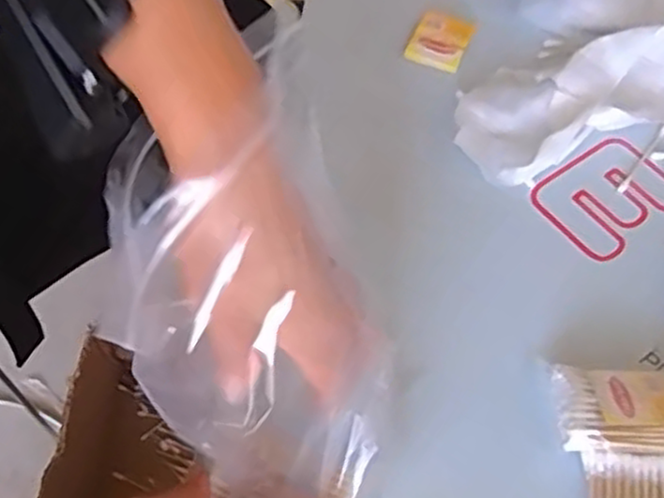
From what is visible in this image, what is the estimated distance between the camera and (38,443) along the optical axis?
0.837 meters

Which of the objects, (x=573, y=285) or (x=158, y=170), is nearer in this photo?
(x=158, y=170)

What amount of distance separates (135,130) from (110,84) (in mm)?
26

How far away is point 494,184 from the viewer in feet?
1.631

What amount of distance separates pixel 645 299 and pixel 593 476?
12.4 cm

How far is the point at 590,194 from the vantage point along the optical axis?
49.6 cm

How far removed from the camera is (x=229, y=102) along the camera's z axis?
0.254 meters

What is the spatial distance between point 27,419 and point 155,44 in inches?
28.56

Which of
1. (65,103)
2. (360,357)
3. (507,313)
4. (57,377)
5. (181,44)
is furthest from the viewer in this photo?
(57,377)

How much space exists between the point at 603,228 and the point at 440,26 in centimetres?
19.5

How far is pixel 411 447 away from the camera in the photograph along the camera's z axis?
392 mm

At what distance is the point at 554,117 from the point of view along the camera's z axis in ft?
1.651

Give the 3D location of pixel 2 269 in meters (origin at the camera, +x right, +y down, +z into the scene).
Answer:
(-0.191, 0.012, 0.411)

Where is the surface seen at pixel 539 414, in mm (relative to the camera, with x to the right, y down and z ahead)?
(115, 92, 403)

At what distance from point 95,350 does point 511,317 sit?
0.554 meters

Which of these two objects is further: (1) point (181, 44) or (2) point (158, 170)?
(2) point (158, 170)

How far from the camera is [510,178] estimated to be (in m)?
0.493

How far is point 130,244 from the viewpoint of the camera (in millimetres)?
260

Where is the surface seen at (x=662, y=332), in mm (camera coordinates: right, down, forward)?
(195, 50, 437)

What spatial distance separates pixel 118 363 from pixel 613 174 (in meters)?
0.578

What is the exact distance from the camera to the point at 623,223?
0.485 meters

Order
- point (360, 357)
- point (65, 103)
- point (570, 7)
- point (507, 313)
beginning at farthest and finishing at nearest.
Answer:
1. point (570, 7)
2. point (507, 313)
3. point (360, 357)
4. point (65, 103)

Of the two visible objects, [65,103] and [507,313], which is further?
[507,313]
